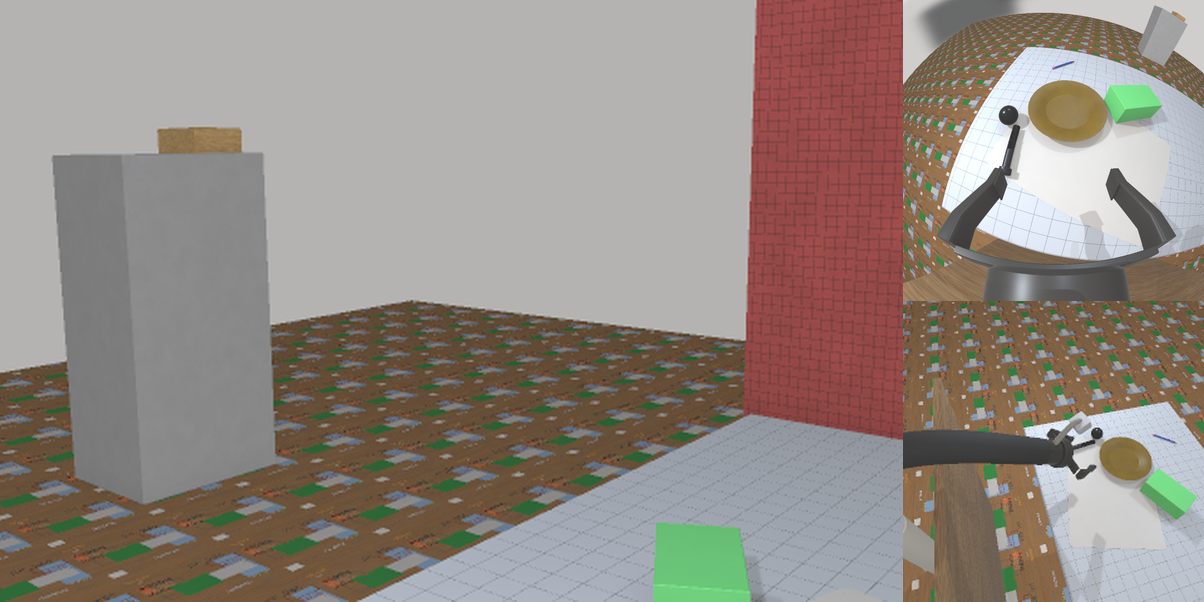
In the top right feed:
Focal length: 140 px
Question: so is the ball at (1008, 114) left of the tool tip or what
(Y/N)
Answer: Y

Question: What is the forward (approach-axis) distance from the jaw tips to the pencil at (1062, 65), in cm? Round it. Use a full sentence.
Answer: The forward offset of the pencil at (1062, 65) from the gripper's fingertips along the gripper's axis is 36cm.

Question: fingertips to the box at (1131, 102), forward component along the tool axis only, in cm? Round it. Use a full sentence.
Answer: The box at (1131, 102) lies ahead of the gripper tips, along the gripper axis, by 17cm.

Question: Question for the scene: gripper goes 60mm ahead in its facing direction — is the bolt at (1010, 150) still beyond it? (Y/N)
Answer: Y

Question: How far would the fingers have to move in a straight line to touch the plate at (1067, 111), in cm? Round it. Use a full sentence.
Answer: The separation between the fingertips and the plate at (1067, 111) measures 21cm.

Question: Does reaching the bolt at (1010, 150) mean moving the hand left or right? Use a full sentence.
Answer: To center on the bolt at (1010, 150), the arm must translate left.

